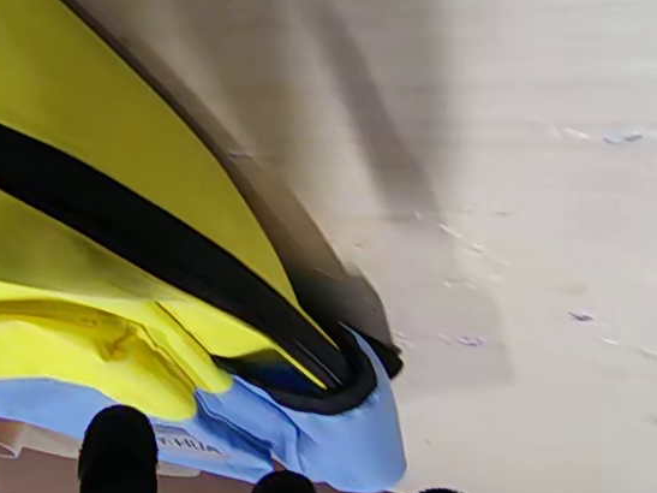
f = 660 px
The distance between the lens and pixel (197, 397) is 25.9 centimeters.
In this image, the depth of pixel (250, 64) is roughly 16.2 centimeters.
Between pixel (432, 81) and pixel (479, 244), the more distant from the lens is pixel (479, 244).
